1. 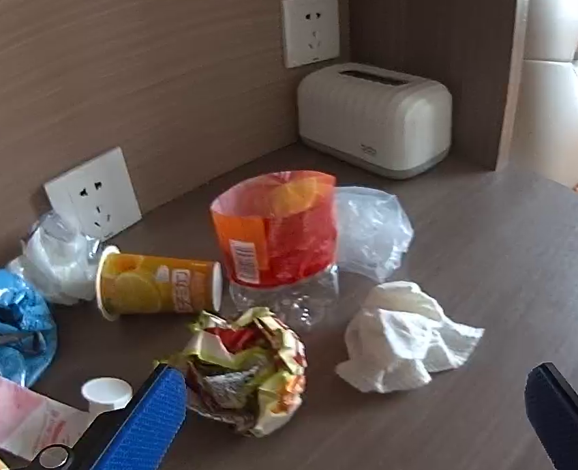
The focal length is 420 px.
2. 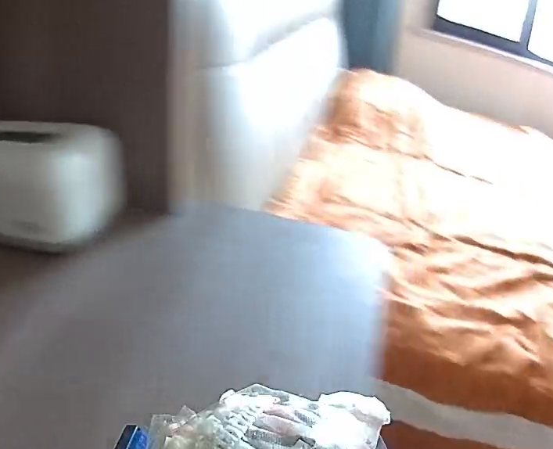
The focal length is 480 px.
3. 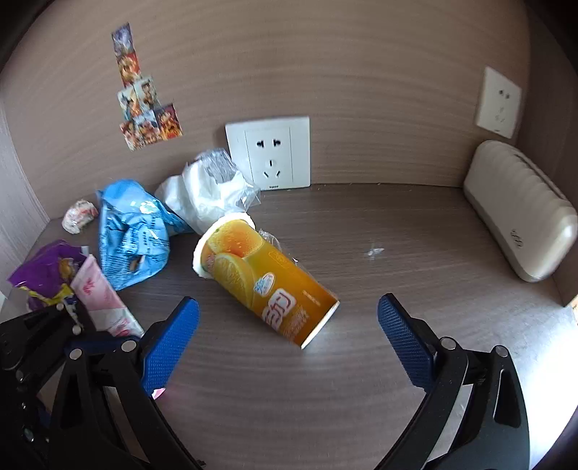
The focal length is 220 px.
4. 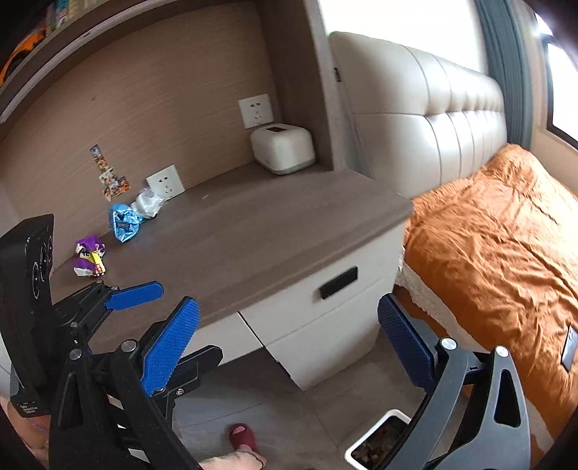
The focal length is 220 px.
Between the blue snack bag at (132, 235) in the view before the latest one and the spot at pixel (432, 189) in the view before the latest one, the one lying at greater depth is the spot at pixel (432, 189) in the view before the latest one.
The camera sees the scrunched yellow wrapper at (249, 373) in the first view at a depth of 8 in.
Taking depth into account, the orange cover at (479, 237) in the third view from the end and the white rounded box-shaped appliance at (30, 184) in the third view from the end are 40 in apart.
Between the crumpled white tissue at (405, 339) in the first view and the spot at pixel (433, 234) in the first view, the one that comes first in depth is the crumpled white tissue at (405, 339) in the first view.
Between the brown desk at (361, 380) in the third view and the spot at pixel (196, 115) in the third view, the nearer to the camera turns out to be the brown desk at (361, 380) in the third view.
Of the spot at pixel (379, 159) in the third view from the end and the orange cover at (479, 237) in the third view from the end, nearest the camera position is the orange cover at (479, 237) in the third view from the end.
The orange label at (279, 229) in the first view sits 9 in from the camera.
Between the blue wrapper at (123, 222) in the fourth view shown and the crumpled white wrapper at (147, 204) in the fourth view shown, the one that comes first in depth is the blue wrapper.
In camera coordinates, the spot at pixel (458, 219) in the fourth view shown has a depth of 25 in.
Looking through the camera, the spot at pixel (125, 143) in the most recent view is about 16 in away.
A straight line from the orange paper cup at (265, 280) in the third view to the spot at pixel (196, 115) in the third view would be 7 in long.
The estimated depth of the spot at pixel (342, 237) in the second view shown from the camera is 20 in.
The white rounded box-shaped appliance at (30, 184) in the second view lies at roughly 15 in from the camera.
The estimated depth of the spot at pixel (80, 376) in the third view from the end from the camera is 12 in.
